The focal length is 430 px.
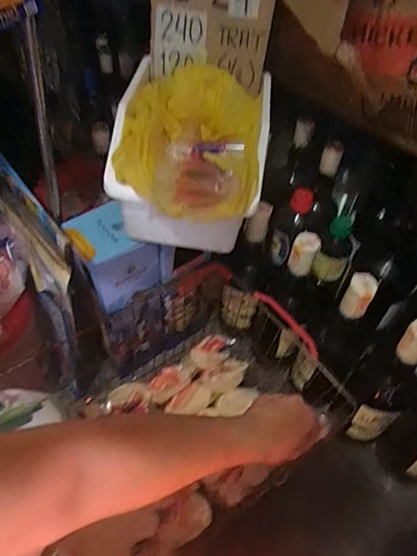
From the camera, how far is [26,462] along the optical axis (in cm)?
23.8

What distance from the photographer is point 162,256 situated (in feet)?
2.07

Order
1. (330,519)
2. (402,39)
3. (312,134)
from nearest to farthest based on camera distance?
(402,39), (330,519), (312,134)

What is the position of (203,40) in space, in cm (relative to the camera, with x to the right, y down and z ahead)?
(-0.6, -30.8, 56.2)

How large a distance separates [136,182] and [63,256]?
0.19 meters

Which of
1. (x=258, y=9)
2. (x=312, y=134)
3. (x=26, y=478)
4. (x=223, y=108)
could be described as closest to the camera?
(x=26, y=478)

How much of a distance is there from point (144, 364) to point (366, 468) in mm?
418

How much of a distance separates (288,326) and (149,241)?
28.3 cm

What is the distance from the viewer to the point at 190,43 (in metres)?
0.57

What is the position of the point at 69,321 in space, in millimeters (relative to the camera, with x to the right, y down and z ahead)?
(-198, 62, 619)

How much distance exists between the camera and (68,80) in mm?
656

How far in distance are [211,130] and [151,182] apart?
167 millimetres

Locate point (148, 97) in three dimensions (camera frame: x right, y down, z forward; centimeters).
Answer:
(-7.7, -23.2, 55.7)

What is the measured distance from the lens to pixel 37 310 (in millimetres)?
595

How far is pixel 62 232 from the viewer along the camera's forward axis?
59.4 cm

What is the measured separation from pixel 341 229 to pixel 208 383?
342 millimetres

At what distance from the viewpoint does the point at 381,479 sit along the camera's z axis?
2.299ft

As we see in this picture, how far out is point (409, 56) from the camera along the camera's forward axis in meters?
0.47

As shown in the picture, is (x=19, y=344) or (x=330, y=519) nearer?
(x=19, y=344)

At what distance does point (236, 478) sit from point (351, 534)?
0.23m

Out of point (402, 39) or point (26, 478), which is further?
point (402, 39)

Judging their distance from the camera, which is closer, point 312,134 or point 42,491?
point 42,491

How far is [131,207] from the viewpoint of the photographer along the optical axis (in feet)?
1.76
